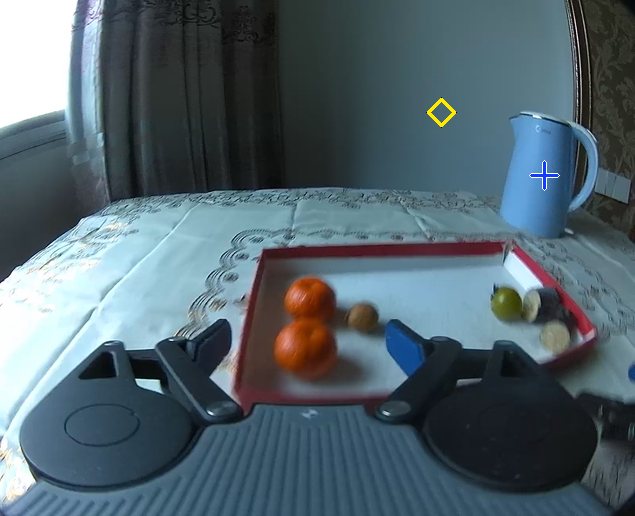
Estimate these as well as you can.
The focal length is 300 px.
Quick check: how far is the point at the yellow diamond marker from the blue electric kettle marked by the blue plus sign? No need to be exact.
about 72 cm
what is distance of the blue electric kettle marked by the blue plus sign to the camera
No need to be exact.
about 40 cm
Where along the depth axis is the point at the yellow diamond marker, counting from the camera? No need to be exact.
about 99 cm
